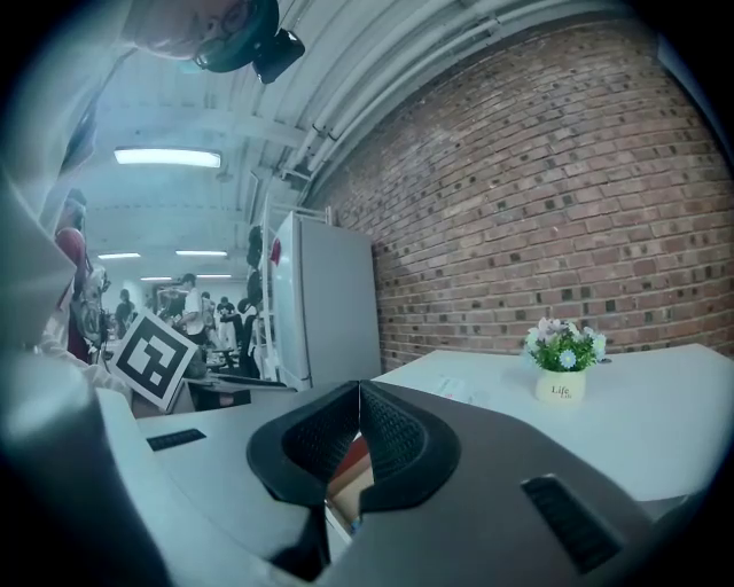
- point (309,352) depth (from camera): 31.2 inches
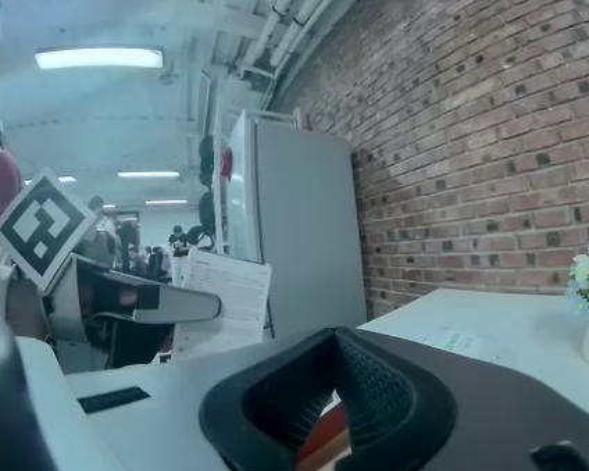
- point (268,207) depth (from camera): 31.7 inches
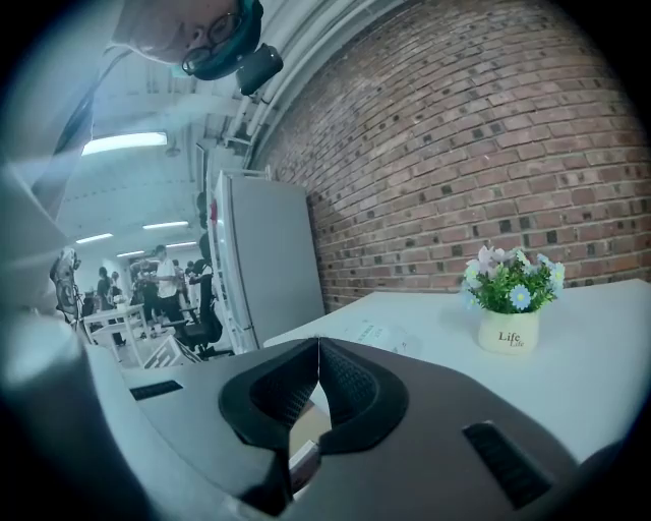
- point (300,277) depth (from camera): 36.5 inches
